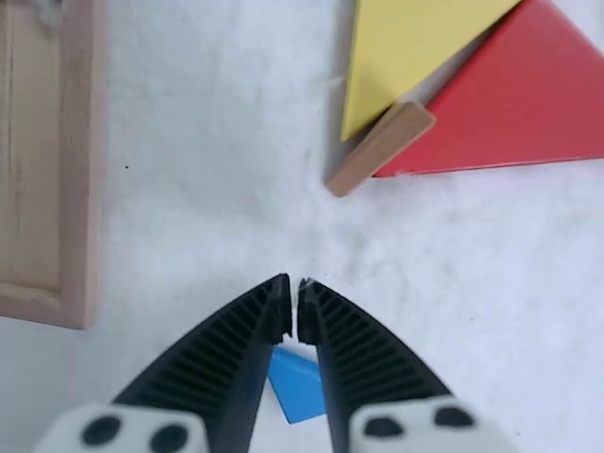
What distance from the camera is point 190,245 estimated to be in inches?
6.21

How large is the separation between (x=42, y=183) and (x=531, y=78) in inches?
6.48

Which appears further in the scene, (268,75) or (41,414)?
(41,414)

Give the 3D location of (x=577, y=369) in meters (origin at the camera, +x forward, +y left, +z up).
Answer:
(0.167, -0.109, -0.058)

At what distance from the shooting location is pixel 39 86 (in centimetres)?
14.4

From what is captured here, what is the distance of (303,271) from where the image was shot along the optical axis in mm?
159

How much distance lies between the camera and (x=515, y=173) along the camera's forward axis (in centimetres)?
14.6

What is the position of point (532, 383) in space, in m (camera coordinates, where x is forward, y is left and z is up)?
(0.170, -0.093, -0.065)

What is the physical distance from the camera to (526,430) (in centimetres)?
17.6

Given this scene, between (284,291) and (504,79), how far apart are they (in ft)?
0.298

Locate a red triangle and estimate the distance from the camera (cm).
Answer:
(510, 113), 13.1 cm

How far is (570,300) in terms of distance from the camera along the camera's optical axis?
15.9 cm

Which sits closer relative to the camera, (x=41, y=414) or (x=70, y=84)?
(x=70, y=84)

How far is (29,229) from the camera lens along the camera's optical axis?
159 millimetres

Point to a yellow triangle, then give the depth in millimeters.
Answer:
(415,48), 127 millimeters

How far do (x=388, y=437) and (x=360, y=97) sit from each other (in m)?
0.096

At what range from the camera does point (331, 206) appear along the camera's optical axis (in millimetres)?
151
